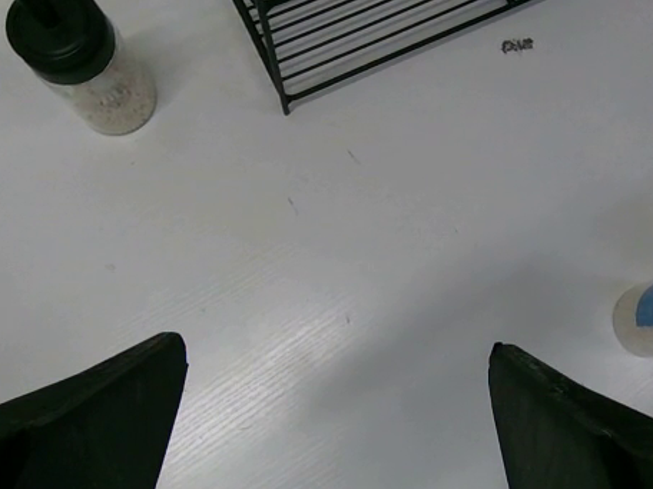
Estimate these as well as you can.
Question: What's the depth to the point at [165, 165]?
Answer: Approx. 18.7 inches

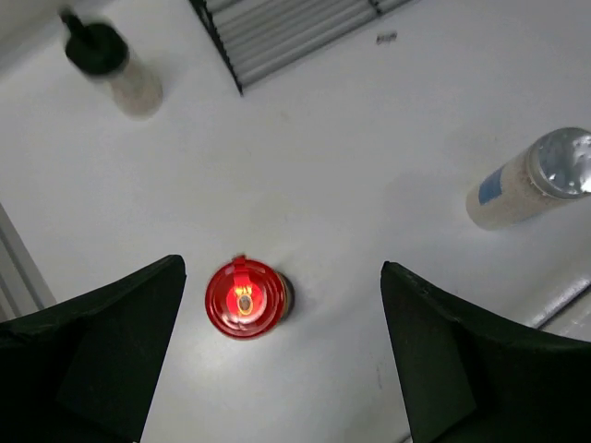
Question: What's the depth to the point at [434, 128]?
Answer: Approx. 17.3 inches

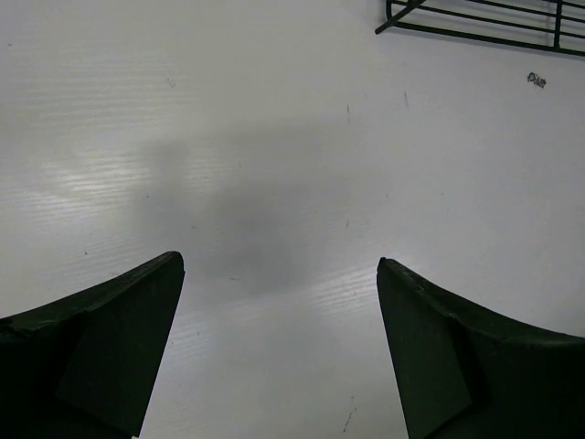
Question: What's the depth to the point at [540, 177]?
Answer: Approx. 16.4 inches

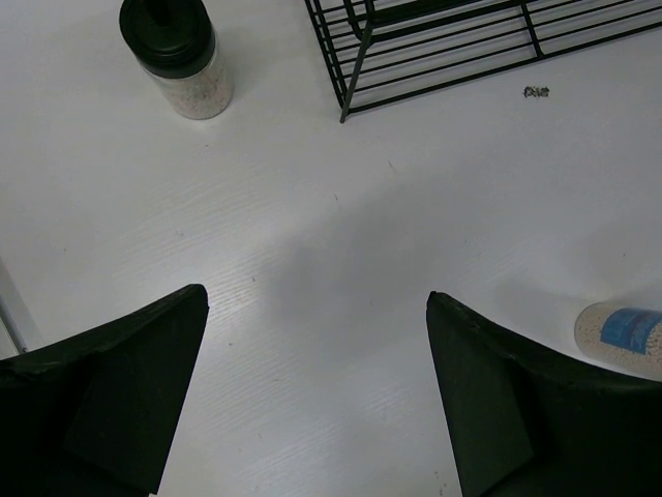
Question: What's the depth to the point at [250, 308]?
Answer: Approx. 15.3 inches

